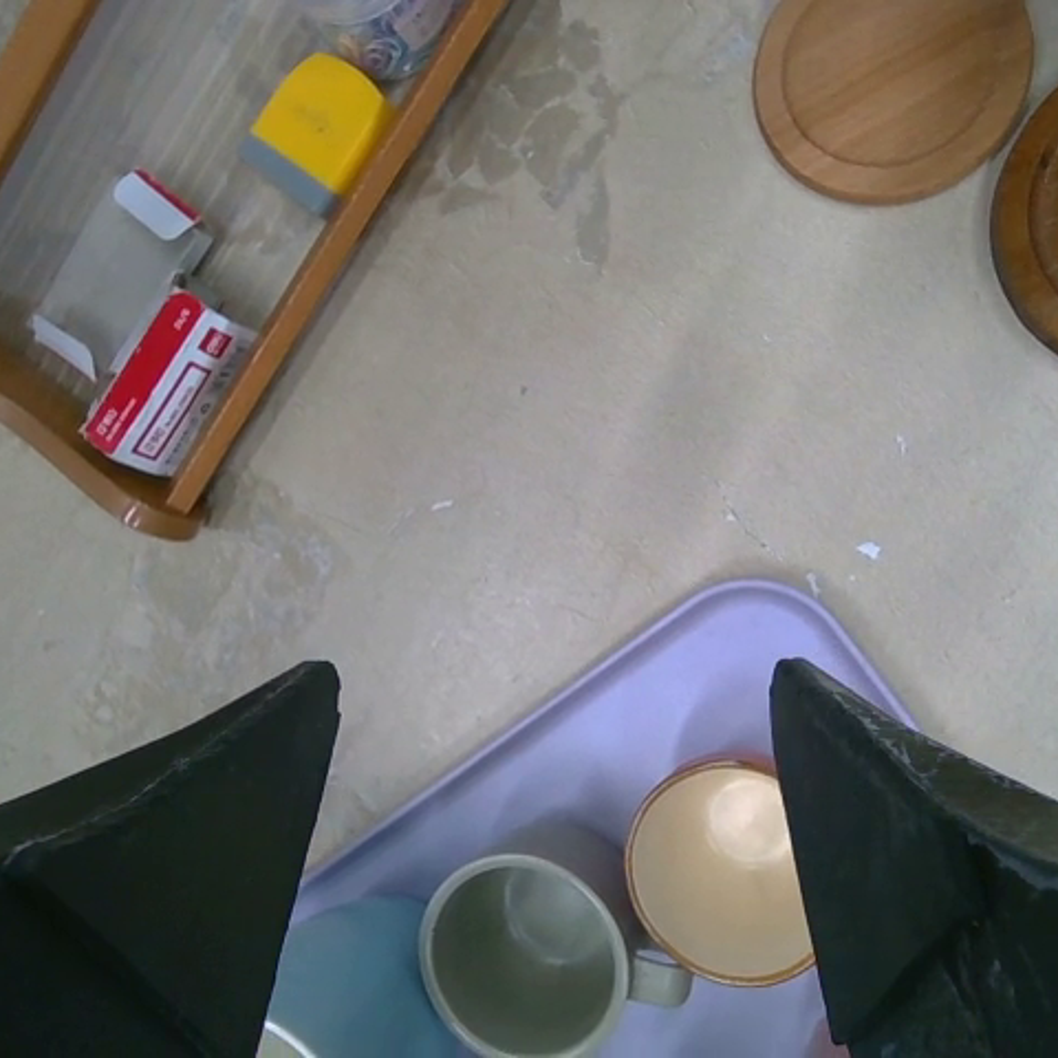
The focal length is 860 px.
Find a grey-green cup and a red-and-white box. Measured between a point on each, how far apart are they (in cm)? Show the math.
Grey-green cup: pixel (536, 964), depth ≈ 30.1 cm
Red-and-white box: pixel (175, 369), depth ≈ 31.4 cm
Gap across the image ≈ 25.1 cm
Depth gap = 31.4 - 30.1 = 1.3 cm
Distance = √(gap across the image² + depth gap²) = √(25.1² + 1.3²) = 25.1 cm
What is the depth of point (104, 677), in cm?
36.7
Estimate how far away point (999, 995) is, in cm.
6.8
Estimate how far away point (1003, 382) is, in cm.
28.1
